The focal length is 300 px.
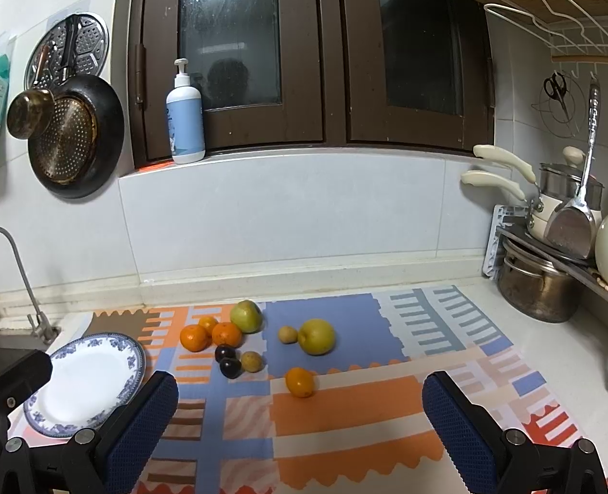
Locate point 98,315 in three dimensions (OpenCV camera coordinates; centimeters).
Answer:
(-39.9, 12.0, 46.3)

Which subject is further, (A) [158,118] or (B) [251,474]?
(A) [158,118]

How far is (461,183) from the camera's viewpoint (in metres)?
0.516

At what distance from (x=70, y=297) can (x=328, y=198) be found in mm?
563

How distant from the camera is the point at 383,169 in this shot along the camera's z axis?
49.2 cm

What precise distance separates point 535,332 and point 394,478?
0.372 metres

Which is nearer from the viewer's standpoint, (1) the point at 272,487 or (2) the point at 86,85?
(1) the point at 272,487

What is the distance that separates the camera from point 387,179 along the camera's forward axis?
498 millimetres

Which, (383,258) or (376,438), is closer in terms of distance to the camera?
(376,438)

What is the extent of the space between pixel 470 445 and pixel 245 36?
0.617 meters

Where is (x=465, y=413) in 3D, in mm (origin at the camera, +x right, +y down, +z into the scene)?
(50, 49, 71)

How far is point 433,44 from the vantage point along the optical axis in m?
0.478

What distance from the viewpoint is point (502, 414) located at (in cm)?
24.8

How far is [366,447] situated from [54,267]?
656mm

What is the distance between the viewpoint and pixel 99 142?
0.372m

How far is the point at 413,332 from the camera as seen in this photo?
413mm

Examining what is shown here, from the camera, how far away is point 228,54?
0.459 meters
